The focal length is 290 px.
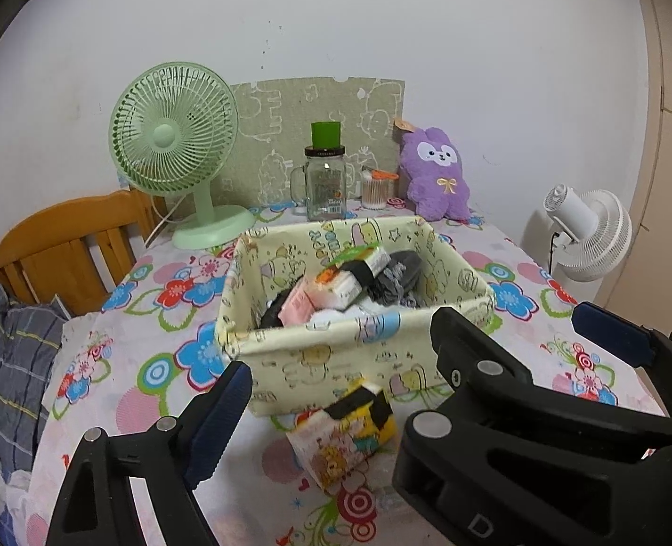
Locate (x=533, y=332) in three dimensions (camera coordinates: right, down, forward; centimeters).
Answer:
(23.0, 6.8, 27.7)

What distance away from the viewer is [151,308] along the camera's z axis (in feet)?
1.11

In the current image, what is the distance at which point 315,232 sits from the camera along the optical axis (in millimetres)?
291

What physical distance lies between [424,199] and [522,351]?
35.7 cm

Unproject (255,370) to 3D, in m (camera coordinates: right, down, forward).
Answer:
(-0.051, 0.060, 0.169)

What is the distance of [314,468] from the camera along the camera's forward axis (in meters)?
0.15

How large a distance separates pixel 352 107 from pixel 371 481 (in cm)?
62.9

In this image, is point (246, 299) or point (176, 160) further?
point (176, 160)

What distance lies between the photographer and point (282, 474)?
6.79 inches

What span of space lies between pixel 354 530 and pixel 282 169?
627 millimetres

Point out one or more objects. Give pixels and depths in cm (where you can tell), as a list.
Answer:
- wooden chair (68, 249)
- cotton-swab pot (376, 186): 56.1 cm
- yellow cartoon-print fabric basket (352, 360): 18.4 cm
- cartoon-printed soft packet (345, 432): 16.3 cm
- green lid (326, 135): 45.5 cm
- green desk fan (174, 143): 33.5 cm

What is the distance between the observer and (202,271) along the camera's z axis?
0.41 meters

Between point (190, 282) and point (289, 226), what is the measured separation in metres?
0.20

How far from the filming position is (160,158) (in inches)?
13.46

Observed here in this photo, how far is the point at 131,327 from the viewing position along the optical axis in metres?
0.30

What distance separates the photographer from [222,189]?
60.3 cm

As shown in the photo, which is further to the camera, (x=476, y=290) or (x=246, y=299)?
(x=246, y=299)
